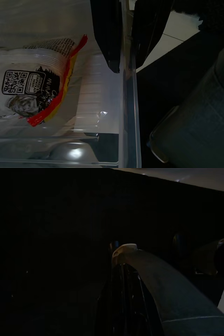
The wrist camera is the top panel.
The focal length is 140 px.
**Question:** How far off is the spot at pixel [201, 115] from whoever took this picture in m? Tell me briefly.
**Answer:** The depth of the spot at pixel [201, 115] is 0.172m.

**Question:** Next, the distance between the spot at pixel [218, 118] and the spot at pixel [213, 97]. Give it in m. Tell me briefly.
**Answer:** Between the spot at pixel [218, 118] and the spot at pixel [213, 97], the distance is 0.025m.

**Question:** I need to know: is the spot at pixel [207, 115] over 0.29m from the camera?
**Answer:** No.

**Question:** Estimate depth: the spot at pixel [218, 118]. Give it in m. Tell me briefly.
**Answer:** The camera is separated from the spot at pixel [218, 118] by 0.158m.

**Question:** What is the true 3D distance from the spot at pixel [202, 121] to the spot at pixel [207, 115] in m? Tell me briefly.
**Answer:** The straight-line distance between the spot at pixel [202, 121] and the spot at pixel [207, 115] is 0.011m.

**Question:** What's the z-distance of the spot at pixel [202, 121] from the camera in m? Tell me briefly.
**Answer:** In camera coordinates, the spot at pixel [202, 121] has a depth of 0.173m.

**Question:** 0.3m — is the spot at pixel [213, 97] closer than that to the camera?
**Answer:** Yes.

